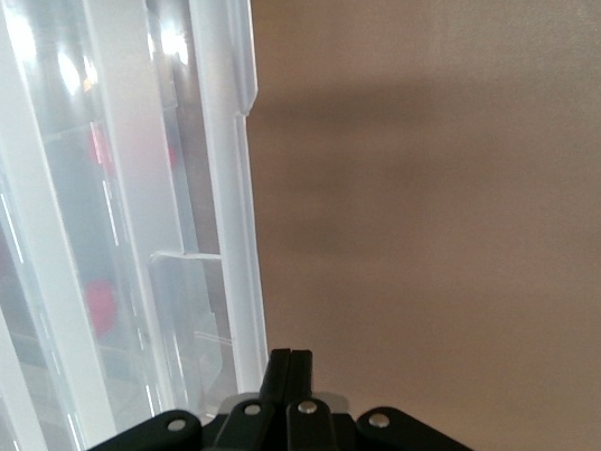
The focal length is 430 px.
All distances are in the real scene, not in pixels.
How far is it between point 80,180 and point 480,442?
360mm

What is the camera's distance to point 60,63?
0.198m

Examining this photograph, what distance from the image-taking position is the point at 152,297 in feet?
0.745

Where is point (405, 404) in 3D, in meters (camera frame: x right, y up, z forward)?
(0.091, -0.155, 0.372)

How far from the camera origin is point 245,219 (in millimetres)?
184

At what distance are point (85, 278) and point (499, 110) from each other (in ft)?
0.854

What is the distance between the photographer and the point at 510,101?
262mm

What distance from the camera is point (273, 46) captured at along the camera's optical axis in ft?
1.000

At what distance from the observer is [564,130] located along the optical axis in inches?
10.11

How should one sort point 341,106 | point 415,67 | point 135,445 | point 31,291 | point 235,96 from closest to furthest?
point 135,445 → point 235,96 → point 31,291 → point 415,67 → point 341,106

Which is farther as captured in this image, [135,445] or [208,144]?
[208,144]

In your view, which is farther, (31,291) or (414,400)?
(414,400)

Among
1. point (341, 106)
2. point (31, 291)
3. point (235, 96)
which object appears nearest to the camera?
point (235, 96)

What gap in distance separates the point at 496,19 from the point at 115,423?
0.318m

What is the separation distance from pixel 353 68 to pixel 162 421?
0.248 m

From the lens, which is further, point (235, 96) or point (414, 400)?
point (414, 400)

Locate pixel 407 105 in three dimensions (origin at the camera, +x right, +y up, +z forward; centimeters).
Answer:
(7.2, 8.1, 28.6)

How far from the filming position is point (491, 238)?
0.297 m

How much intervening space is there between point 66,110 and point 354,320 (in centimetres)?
25.7

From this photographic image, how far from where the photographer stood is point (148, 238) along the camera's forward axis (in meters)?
0.221

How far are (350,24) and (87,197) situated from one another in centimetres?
19.3

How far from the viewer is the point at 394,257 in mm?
329

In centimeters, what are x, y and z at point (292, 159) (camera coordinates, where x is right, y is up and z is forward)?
(-0.6, 5.0, 33.1)
